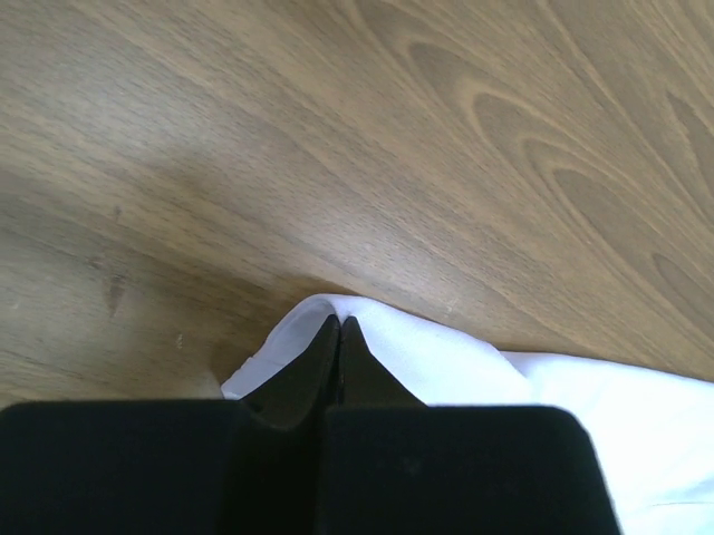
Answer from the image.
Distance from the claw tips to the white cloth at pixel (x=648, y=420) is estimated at 9 inches.
